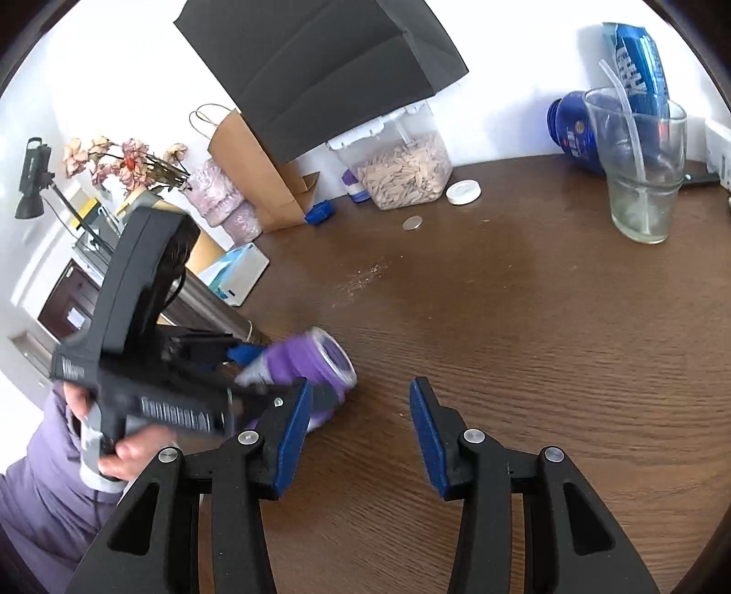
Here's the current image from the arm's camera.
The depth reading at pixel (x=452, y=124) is 29.2 cm.
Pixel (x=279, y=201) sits 48.0 cm from the camera.
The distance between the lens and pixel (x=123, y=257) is 8.7 cm.
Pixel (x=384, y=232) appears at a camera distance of 31.8 cm.
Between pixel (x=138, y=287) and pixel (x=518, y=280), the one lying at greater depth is pixel (x=518, y=280).
